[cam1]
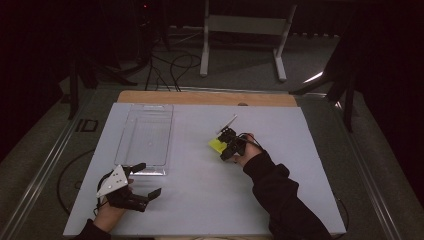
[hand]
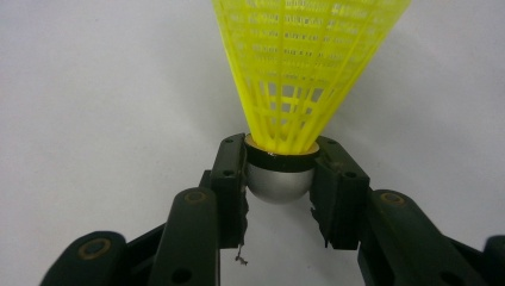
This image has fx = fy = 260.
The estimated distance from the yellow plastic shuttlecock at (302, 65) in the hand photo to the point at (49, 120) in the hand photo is 14 cm.
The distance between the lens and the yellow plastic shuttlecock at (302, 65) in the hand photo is 6 cm.
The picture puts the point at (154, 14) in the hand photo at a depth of 13 cm.
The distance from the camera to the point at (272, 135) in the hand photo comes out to 7 cm.
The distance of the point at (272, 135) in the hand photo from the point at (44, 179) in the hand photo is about 13 cm.
